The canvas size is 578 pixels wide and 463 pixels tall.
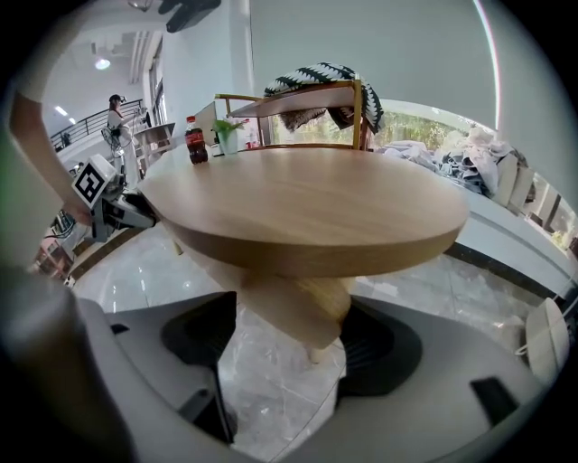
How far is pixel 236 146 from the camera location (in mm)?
499

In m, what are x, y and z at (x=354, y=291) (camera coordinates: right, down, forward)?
(0.263, 0.238, 0.476)

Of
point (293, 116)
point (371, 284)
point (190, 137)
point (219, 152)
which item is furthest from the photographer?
point (293, 116)

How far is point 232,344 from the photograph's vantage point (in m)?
0.347

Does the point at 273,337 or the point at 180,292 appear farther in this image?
the point at 180,292

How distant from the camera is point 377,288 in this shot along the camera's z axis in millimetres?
476

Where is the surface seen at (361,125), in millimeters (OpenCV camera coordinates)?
(348, -490, 498)

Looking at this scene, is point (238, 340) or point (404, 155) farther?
point (404, 155)

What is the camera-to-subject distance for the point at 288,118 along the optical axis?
697 mm

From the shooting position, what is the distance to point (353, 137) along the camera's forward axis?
0.393 m

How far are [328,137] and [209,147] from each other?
1.264 metres

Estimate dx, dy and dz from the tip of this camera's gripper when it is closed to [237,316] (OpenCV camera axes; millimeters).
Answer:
(-170, 255, 319)

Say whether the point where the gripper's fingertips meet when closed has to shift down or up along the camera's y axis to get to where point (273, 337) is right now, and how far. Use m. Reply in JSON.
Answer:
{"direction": "down", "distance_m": 0.288}

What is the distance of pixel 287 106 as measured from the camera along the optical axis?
54.3 centimetres

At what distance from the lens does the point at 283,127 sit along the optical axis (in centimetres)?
132.7

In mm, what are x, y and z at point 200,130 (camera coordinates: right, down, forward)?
(-285, -332, 351)

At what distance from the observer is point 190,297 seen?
0.482 m

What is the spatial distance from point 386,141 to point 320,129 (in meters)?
0.689

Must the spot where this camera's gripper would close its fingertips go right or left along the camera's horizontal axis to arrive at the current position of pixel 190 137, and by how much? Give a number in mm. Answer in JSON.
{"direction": "left", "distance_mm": 304}

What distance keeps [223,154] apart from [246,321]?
0.732m

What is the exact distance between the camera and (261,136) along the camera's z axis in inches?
34.33

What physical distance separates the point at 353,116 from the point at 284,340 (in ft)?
3.263

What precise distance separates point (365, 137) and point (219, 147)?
27.85 inches

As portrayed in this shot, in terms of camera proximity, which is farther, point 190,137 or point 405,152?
point 405,152

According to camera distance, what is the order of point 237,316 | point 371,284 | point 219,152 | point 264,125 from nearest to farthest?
point 237,316, point 371,284, point 219,152, point 264,125

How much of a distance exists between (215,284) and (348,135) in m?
1.462

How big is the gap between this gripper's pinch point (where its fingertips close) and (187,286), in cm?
65.3
